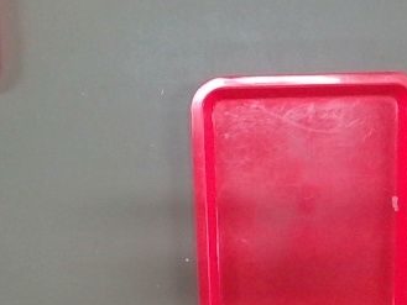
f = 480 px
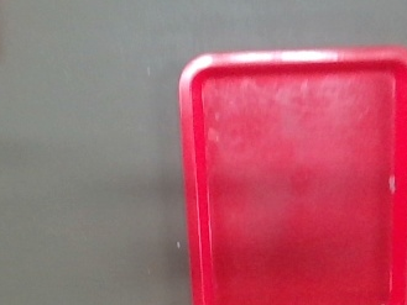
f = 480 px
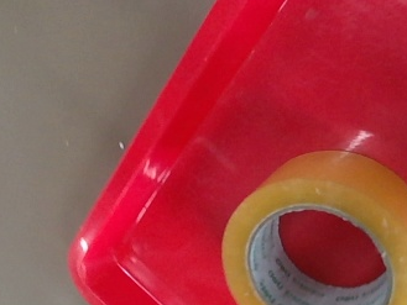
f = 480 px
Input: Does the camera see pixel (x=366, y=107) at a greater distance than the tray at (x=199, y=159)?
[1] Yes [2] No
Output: 2
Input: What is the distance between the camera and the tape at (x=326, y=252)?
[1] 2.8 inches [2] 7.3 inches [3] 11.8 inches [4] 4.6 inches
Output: 3
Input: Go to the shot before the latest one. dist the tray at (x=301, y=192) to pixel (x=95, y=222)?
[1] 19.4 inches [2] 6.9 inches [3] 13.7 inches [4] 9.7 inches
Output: 4
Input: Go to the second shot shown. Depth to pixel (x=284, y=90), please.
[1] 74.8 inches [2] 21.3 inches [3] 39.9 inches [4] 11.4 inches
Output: 2
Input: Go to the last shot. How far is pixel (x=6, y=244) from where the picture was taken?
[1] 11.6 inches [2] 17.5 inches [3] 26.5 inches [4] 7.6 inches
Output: 2
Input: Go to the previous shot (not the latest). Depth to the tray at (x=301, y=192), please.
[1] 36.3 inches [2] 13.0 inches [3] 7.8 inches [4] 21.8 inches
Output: 4
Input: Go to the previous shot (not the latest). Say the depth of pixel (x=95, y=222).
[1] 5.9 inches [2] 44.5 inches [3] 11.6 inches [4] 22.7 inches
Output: 4
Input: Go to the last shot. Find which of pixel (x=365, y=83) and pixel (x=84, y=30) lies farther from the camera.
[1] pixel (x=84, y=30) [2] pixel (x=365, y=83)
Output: 1
